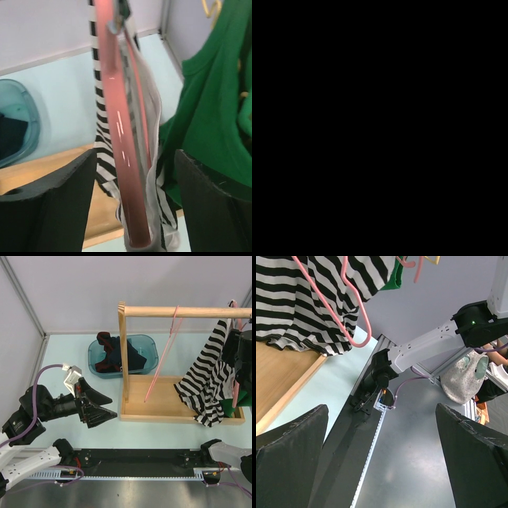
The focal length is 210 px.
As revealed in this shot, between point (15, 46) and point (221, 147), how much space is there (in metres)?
0.691

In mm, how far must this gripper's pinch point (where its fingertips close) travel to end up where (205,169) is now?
59

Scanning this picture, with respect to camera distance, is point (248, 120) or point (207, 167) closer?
point (207, 167)

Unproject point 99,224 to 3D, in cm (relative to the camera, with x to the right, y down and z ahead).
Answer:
(-6.8, 24.9, 52.1)

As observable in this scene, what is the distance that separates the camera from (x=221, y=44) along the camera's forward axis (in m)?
0.213

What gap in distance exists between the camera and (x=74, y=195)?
0.093m

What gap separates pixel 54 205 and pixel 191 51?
65.1 centimetres

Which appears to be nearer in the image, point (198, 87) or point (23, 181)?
point (198, 87)

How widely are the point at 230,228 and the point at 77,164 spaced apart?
7.7cm

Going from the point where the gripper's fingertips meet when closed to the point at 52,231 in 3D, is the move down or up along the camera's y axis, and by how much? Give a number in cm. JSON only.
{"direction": "down", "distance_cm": 1.8}

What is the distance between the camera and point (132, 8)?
0.664m

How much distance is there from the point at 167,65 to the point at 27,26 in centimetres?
44.8

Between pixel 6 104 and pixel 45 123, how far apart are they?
14.5 centimetres

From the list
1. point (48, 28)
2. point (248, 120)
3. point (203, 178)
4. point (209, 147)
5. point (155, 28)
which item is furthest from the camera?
point (155, 28)

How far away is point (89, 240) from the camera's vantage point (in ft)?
1.534

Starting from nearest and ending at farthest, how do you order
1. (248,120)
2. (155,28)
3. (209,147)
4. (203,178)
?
(203,178)
(248,120)
(209,147)
(155,28)

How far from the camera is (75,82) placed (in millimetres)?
690

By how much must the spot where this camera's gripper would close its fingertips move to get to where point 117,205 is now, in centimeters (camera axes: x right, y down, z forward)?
(-2.9, 19.0, 38.5)

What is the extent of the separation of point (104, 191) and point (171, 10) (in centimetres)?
60.8

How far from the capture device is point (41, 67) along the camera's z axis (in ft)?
2.366

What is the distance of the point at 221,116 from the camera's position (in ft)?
0.729

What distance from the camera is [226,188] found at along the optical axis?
0.075 metres

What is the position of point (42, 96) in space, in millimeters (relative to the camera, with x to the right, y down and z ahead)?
(-270, -96, 677)

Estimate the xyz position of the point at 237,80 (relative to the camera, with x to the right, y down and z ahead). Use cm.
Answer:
(11.1, -4.6, 19.7)

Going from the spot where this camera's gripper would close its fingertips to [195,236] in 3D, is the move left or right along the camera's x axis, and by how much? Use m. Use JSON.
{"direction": "right", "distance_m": 0.025}

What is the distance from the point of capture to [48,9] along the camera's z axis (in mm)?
590
